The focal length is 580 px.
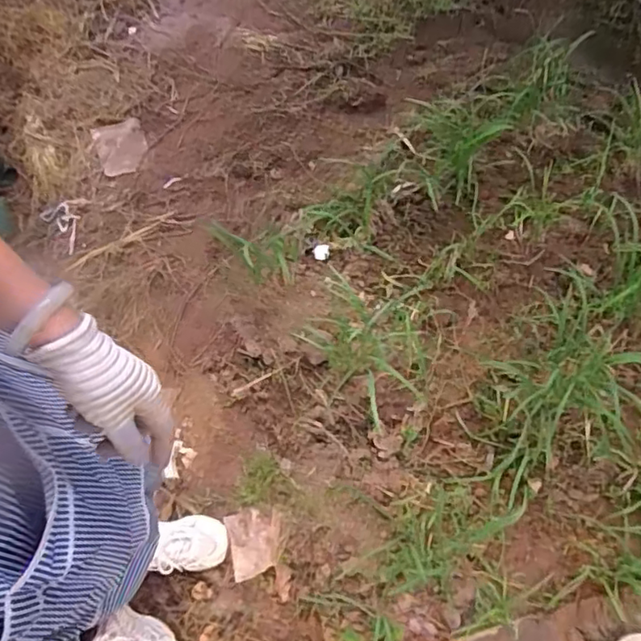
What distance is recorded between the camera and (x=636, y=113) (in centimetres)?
148.5

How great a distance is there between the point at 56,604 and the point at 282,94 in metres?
1.427

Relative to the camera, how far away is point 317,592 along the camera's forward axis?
1.132 meters

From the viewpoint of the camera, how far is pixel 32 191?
1.535 meters

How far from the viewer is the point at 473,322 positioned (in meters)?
1.378

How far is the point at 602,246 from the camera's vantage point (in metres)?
1.426

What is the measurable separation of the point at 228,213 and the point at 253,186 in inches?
4.00

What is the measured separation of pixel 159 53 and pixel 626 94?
1.316 metres

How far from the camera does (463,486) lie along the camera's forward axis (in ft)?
3.899

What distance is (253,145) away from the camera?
1643 mm

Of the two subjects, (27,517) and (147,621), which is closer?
(27,517)

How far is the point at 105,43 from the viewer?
1.783 metres

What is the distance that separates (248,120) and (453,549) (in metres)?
1.220

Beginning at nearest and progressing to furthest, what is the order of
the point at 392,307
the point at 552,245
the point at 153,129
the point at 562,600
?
the point at 562,600 → the point at 392,307 → the point at 552,245 → the point at 153,129

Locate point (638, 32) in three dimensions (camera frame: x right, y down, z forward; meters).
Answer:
(0.972, -0.878, 1.782)

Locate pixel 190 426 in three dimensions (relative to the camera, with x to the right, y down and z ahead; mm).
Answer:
(-287, 235, 1295)

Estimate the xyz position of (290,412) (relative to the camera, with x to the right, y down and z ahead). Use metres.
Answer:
(-0.066, 0.200, 1.275)

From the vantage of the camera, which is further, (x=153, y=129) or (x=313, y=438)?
(x=153, y=129)

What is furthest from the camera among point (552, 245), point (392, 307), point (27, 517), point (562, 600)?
point (552, 245)

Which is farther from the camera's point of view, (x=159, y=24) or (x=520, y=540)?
(x=159, y=24)

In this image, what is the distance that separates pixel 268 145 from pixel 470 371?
2.748 ft

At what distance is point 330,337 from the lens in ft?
4.175

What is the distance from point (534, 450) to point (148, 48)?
1.568 m
